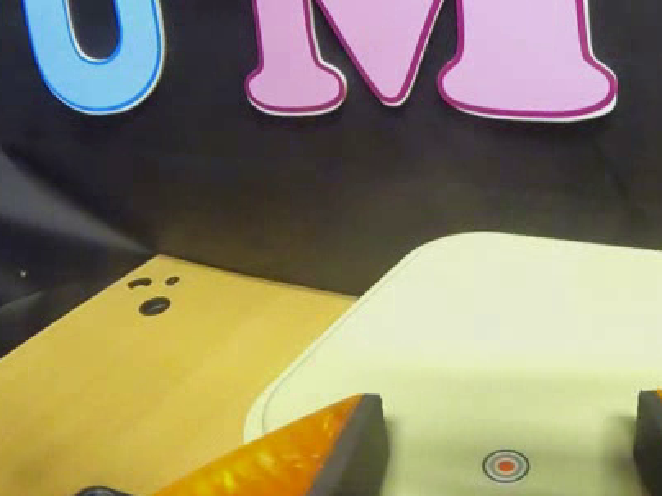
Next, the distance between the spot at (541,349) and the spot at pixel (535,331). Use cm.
1.4 centimetres
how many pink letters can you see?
there's one pink letter, and it looks like an m.
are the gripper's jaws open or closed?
they're open, with a gap between them.
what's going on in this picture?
a gripper with orange and black fingers hovers over a pale, round-cornered surface with a small ringed dot on it, beside a light wooden surface and in front of a dark backdrop with blue and pink letters.
